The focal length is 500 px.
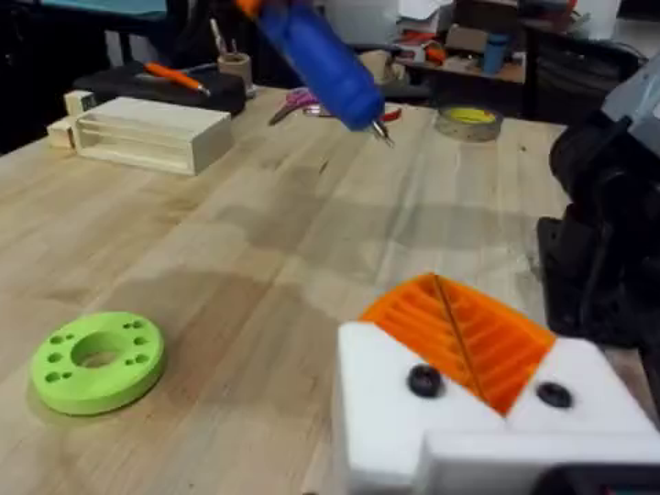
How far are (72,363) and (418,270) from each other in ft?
1.025

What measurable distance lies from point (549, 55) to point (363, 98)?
144.9 centimetres

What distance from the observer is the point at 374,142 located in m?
0.781

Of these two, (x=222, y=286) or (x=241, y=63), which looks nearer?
(x=222, y=286)

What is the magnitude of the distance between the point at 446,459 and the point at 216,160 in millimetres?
654

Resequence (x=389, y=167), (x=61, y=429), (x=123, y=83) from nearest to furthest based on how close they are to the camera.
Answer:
1. (x=61, y=429)
2. (x=389, y=167)
3. (x=123, y=83)

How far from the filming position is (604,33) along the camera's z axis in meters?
2.019

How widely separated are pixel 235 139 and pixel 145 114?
0.138 meters

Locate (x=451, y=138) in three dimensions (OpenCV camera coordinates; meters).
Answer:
(0.196, -0.176, 0.814)

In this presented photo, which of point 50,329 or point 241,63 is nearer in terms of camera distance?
point 50,329

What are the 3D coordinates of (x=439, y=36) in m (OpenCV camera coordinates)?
(0.431, -0.833, 2.000)

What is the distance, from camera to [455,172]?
2.292 feet

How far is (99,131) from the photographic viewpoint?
0.675 meters

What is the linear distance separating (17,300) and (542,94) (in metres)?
1.634

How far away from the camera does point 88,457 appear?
0.997 ft

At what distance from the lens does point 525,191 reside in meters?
0.658

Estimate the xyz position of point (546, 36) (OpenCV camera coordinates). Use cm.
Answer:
(65.8, -64.2, 154.9)

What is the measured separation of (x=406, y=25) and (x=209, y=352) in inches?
80.65

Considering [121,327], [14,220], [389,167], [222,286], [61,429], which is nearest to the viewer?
[61,429]

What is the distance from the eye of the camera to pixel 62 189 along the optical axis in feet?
1.973

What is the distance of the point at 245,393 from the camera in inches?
13.89

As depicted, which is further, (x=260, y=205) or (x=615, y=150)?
(x=260, y=205)

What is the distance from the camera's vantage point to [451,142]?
0.796 meters
